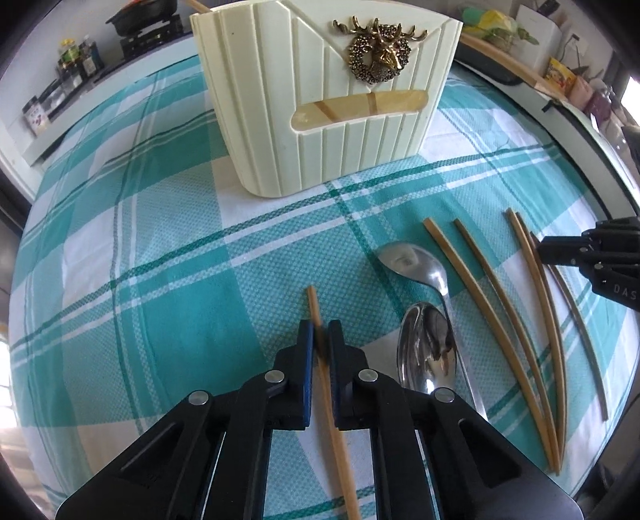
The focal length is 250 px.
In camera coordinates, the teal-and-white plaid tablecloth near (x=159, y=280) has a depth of 5.3 inches.
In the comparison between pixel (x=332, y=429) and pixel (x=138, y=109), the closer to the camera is pixel (x=332, y=429).
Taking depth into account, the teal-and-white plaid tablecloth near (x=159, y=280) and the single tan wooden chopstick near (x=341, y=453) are 5.8 inches apart.
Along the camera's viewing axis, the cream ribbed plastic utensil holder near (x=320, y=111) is 4.4 inches out.
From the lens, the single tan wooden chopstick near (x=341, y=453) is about 3.8 inches away.
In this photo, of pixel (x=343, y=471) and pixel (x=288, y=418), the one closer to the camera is pixel (x=288, y=418).
